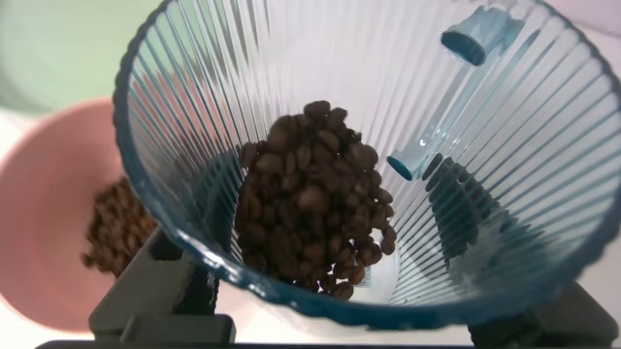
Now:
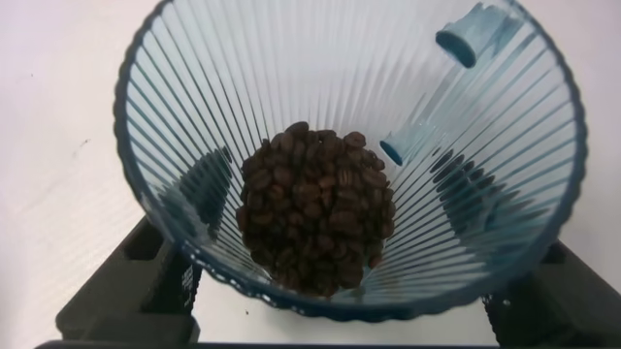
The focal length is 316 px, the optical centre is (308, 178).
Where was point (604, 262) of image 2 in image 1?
[619, 244]
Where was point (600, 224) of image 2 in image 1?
out of view
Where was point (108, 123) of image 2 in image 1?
[352, 85]
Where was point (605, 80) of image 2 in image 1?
out of view
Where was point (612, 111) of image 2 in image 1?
out of view
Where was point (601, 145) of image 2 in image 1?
out of view
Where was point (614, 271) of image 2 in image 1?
out of view
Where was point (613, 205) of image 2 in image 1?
out of view
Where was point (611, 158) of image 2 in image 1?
out of view
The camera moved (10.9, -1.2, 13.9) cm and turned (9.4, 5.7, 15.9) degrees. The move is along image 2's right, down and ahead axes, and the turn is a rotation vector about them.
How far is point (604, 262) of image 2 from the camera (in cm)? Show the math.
Match in image 1: (619, 244)
Lens distortion: small
Corrected for the turn = (619, 244) rotated by (-9.4, -5.7, -15.9) degrees = (581, 211)
Disparity in y = 211 - 262 = -51 px
Pixels from centre = 211 - 178 = 33 px
Depth = (focal length * move down - pixels from centre * move ahead) / disparity = (316 * (-1.2) - 33 * 13.9) / (-51) = (-379.2 - 458.7) / (-51) = -837.9 / (-51) = 16.4 cm
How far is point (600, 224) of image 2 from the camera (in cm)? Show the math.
Match in image 1: out of view, so can't triangulate
Depth ≈ 17.3 cm
